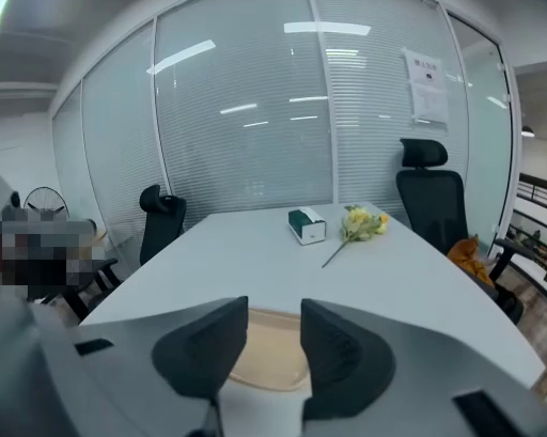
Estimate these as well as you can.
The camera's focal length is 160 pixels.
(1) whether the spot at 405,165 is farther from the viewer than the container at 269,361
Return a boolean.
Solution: True
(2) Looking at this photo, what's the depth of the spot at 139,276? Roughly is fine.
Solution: Estimated at 44 cm.
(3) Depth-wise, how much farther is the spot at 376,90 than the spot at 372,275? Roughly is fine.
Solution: 32 cm more distance.
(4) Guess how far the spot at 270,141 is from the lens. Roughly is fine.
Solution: 85 cm from the camera.
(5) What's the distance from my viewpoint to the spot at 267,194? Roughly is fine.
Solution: The spot at 267,194 sits about 96 cm away.
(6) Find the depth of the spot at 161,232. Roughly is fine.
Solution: About 89 cm.
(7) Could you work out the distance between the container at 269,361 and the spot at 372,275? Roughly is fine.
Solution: Looks like 30 cm.
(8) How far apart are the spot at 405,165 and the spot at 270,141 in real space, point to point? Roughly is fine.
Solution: 75 cm
